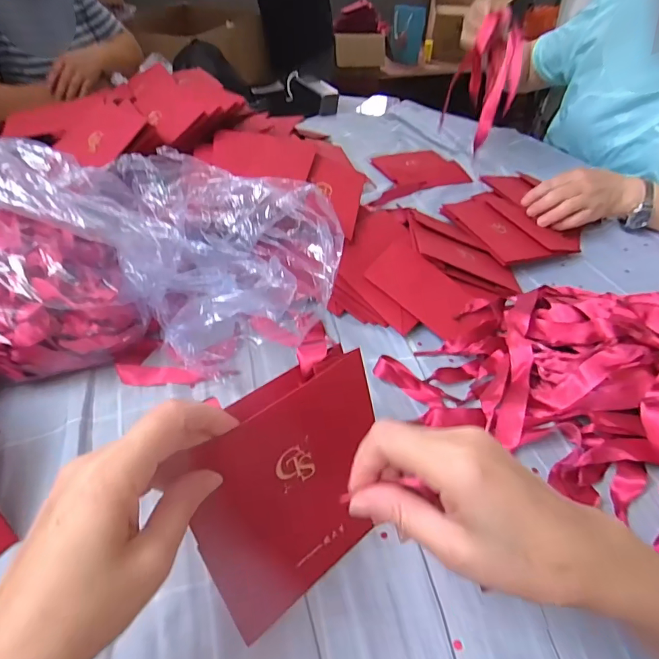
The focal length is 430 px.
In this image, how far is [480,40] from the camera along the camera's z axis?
0.69 meters

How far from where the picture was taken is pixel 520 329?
430mm

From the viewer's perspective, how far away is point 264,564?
0.859 ft

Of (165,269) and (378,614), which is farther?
(165,269)

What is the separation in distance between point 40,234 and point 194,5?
5.645 feet

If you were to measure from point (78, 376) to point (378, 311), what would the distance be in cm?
31.7

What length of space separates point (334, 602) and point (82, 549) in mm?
186

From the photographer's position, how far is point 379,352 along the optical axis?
18.16 inches

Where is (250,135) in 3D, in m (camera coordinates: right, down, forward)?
(-0.106, -0.258, 0.568)

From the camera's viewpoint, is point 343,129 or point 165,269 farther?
point 343,129

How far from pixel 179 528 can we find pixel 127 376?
0.26m

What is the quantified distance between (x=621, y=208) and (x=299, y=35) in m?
1.49

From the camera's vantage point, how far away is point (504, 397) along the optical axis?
389mm

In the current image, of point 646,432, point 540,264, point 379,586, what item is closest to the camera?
point 379,586

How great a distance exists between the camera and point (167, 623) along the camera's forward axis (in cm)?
26.9

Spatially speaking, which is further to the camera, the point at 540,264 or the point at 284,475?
the point at 540,264

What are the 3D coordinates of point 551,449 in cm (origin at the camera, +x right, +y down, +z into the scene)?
(19.1, 10.4, 38.0)

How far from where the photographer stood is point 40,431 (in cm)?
36.6

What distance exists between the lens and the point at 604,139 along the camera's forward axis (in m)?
0.79

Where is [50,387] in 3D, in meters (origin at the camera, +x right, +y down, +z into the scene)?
(-0.272, 0.057, 0.403)

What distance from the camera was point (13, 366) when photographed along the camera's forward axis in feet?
1.24

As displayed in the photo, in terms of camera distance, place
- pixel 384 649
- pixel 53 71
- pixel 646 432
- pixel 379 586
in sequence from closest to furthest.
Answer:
pixel 384 649 < pixel 379 586 < pixel 646 432 < pixel 53 71

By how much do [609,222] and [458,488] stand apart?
64.1 cm
